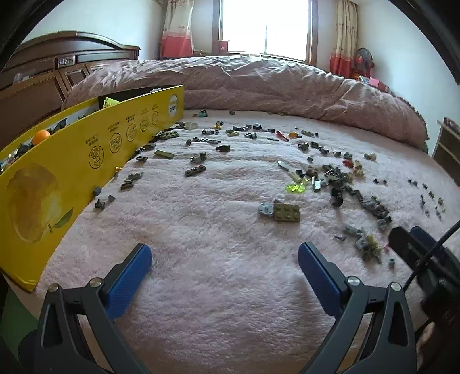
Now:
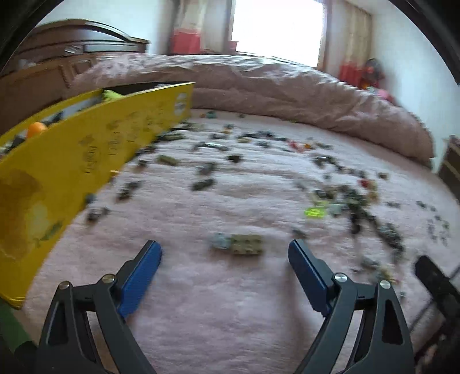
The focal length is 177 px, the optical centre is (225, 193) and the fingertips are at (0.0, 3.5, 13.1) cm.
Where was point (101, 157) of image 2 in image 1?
[104, 156]
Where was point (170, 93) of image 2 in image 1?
[162, 96]
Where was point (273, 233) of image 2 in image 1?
[255, 205]
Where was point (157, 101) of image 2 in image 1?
[151, 104]
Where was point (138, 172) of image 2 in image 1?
[137, 166]
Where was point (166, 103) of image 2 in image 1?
[160, 105]
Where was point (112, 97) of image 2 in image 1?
[109, 103]
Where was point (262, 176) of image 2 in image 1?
[247, 161]
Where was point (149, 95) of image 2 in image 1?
[143, 100]
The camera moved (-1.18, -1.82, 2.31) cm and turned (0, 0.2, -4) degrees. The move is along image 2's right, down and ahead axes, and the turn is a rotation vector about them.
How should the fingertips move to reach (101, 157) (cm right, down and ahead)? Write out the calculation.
Match in image 1: (104, 156)
Lens distortion: too large to triangulate
Depth ≈ 15.0 cm
Right of the camera ≈ -13.0 cm
Down from the camera ≈ -3.7 cm
Offset = (right, down, depth) − fingertips = (-13.0, -3.7, 15.0) − (0.0, 3.5, 13.1) = (-13.0, -7.2, 1.9) cm
Is that point where the fingertips would close? no
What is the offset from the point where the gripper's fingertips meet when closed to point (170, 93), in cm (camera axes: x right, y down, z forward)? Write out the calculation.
Match in image 1: (162, 96)
Lens distortion: too large to triangulate
Depth ≈ 26.5 cm
Right of the camera ≈ -9.7 cm
Down from the camera ≈ -17.5 cm
Offset = (right, down, depth) − fingertips = (-9.7, -17.5, 26.5) − (0.0, 3.5, 13.1) = (-9.7, -21.0, 13.4) cm
Is that point where the fingertips would close? no
